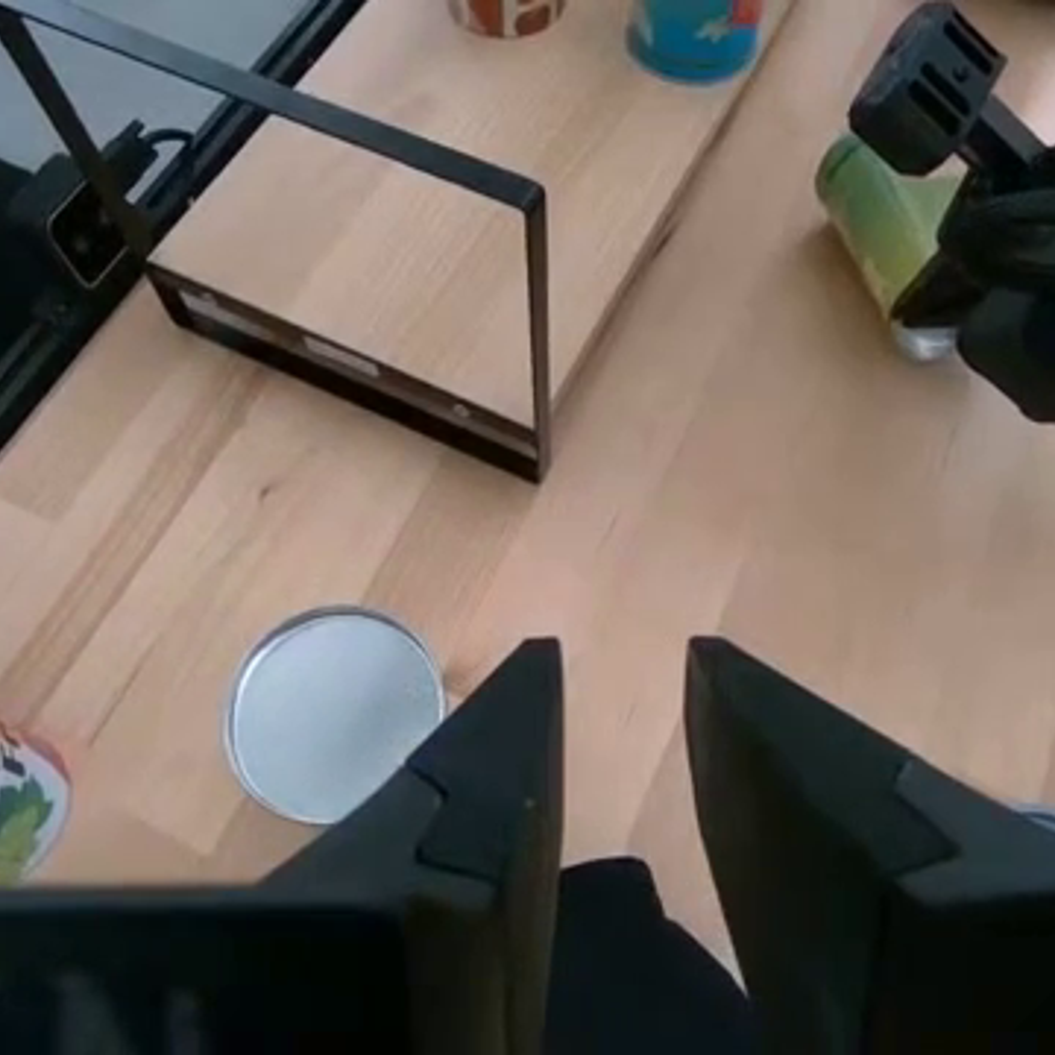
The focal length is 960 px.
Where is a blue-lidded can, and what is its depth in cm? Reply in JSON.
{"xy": [684, 54], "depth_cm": 45.6}
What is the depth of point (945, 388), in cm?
45.1
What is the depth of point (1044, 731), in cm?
38.3
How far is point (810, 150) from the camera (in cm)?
51.2
